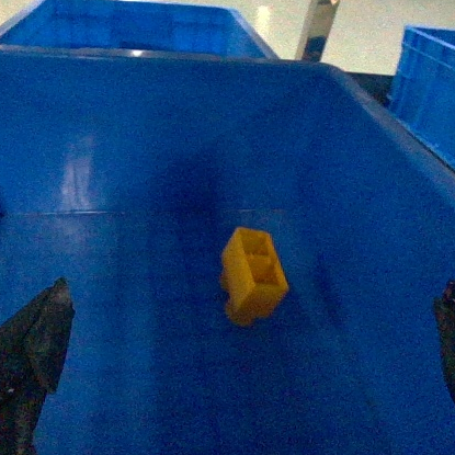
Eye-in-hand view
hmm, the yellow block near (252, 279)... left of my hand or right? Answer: right
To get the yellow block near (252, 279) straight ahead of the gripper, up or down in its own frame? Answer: down
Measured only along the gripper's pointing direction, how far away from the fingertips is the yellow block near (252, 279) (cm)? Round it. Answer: 19 cm
